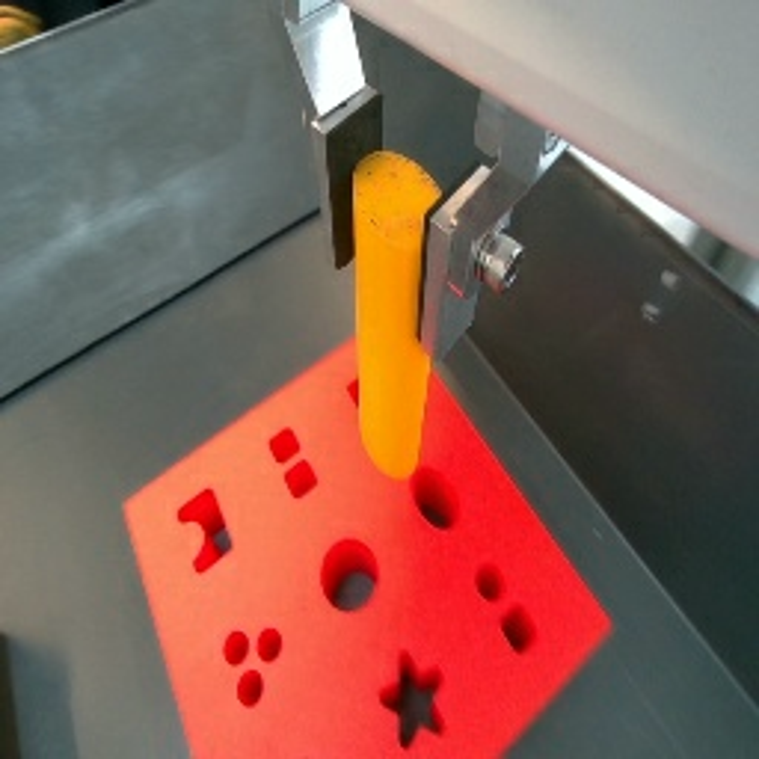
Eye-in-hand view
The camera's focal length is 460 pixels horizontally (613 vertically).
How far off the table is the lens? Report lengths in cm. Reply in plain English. The camera is at 34.2 cm.
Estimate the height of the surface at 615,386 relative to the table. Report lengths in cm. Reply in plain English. It's 6.4 cm up.
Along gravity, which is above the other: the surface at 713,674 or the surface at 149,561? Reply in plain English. It's the surface at 149,561.
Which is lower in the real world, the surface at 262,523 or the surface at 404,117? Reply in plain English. The surface at 262,523 is lower.
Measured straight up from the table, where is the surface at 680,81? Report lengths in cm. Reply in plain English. Its height is 30.9 cm.
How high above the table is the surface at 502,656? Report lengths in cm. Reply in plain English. Its height is 5.0 cm.
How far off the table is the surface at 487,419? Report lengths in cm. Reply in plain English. It's 0.0 cm up.
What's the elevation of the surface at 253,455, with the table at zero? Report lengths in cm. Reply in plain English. It's 4.9 cm up.
